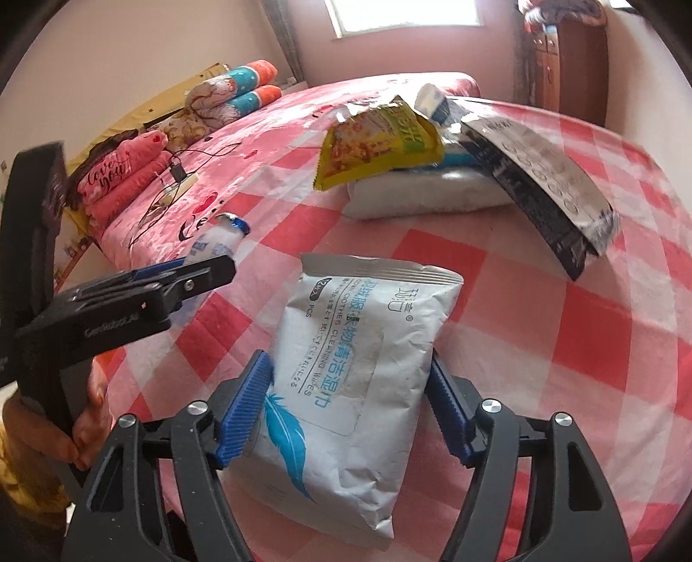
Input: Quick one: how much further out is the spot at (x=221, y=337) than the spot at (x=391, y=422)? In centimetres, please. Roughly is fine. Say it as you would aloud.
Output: eight centimetres
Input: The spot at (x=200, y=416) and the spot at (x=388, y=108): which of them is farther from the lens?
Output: the spot at (x=388, y=108)
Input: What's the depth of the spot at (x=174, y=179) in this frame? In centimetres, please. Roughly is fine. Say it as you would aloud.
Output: seventy-nine centimetres
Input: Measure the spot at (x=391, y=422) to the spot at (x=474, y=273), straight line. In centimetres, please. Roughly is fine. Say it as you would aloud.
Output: ten centimetres
